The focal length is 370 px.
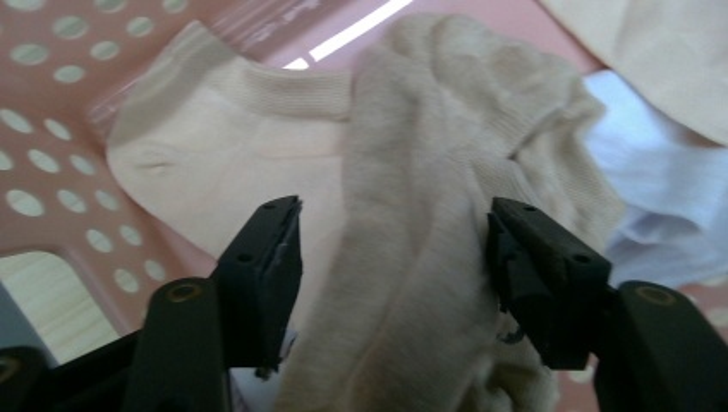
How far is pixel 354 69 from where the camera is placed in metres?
0.15

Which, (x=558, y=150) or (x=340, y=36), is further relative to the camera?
(x=340, y=36)

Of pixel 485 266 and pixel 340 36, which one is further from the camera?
pixel 340 36

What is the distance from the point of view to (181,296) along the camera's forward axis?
0.212 feet

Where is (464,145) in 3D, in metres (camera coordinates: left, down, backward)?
(-0.031, -0.019, -0.114)

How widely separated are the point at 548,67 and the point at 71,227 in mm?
165

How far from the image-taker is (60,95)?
134 mm

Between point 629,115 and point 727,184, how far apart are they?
0.04m

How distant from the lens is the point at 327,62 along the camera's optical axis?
152 millimetres

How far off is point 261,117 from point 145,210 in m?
0.06

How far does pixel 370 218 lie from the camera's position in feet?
0.42

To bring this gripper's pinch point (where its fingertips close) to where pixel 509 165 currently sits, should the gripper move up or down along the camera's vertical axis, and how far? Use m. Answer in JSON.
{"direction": "up", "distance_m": 0.019}

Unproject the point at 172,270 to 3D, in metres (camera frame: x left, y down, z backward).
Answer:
(0.072, 0.024, -0.140)

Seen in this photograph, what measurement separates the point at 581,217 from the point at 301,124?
0.10m

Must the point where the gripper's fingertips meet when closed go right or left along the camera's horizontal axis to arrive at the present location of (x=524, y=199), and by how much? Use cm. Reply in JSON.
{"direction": "right", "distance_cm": 3.5}

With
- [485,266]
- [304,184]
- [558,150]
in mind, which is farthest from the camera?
[304,184]

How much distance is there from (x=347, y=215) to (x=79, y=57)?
0.11 m

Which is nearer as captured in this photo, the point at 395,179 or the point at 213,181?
the point at 395,179

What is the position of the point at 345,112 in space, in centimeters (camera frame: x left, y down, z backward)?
(0.7, -3.7, -14.8)

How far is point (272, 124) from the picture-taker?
148 millimetres

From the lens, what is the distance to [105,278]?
109 mm

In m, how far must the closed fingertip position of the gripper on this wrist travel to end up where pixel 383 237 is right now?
0.01

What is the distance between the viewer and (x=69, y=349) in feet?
0.51

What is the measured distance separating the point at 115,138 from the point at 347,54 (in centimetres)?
9.7

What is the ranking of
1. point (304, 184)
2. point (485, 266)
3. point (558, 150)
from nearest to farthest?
point (485, 266) < point (558, 150) < point (304, 184)

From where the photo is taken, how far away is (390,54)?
14.3 cm

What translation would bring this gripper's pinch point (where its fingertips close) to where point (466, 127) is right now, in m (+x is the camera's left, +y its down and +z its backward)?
(-0.023, -0.032, -0.005)
